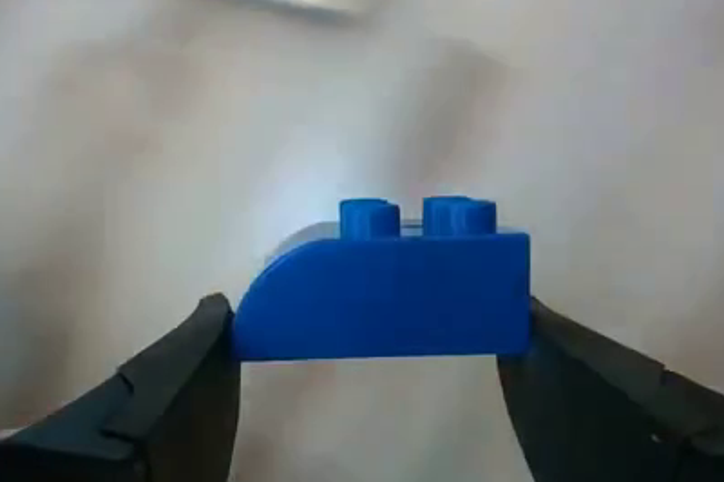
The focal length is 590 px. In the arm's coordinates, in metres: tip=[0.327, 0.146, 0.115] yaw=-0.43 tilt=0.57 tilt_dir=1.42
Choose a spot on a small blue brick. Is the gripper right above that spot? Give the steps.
Small blue brick: pixel (370, 292)
Spot straight below the gripper: (367, 326)
Error right in the image ≈ 0.002 m
Error up in the image ≈ 0.004 m
Image right, in the arm's axes = (cos(yaw), sin(yaw)) = (cos(-0.43), sin(-0.43)) = (0.909, -0.417)
Image up, in the arm's axes = (-sin(yaw), cos(yaw)) = (0.417, 0.909)
Move = error right × image right + error up × image up = 0.002 × (0.909, -0.417) + 0.004 × (0.417, 0.909) = (0.003, 0.003) m
New position = tip + move = (0.327, 0.146) + (0.003, 0.003) = (0.330, 0.149) m
Distance to move = √(0.003² + 0.003²) = 0.004 m
Lined up (within 0.02 m)? 0.004 < 0.02, so yes
